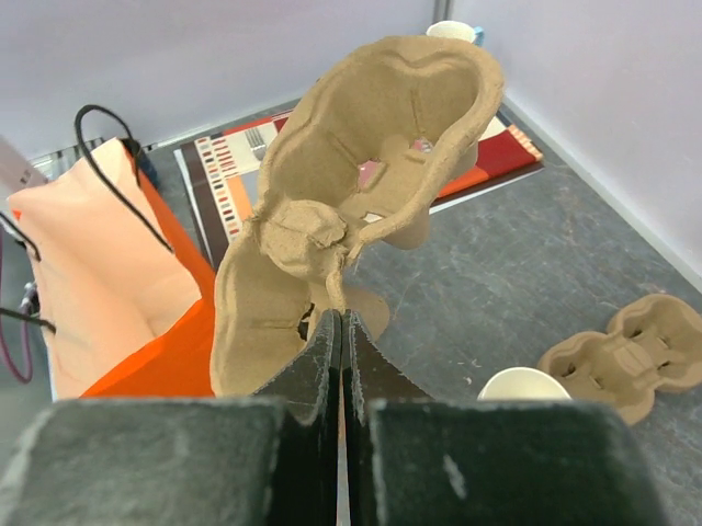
### How far is the point at (320, 212) to the point at (355, 382)?
(1) 18.9 cm
(2) 10.2 cm
(3) 5.5 cm
(2)

### what is distance of the point at (520, 24) to the camera
(1) 73.3 cm
(2) 18.7 cm
(3) 37.0 cm
(1)

### Which one is closer up, the point at (602, 26) or the point at (355, 27)?
(1) the point at (602, 26)
(2) the point at (355, 27)
(1)

### Tell me how far it is between the point at (355, 27) and the point at (258, 98).
(1) 23.9 cm
(2) 89.5 cm
(3) 46.2 cm
(4) 12.3 cm
(1)

### When you look at this photo, can you tell me which of the two, the point at (258, 98) or the point at (506, 287), is positioned farther away from the camera that took it?
(1) the point at (258, 98)
(2) the point at (506, 287)
(1)

### What is the true 3D distance from the point at (602, 26) to the point at (506, 287)?
(1) 39.6 cm
(2) 21.2 cm
(1)

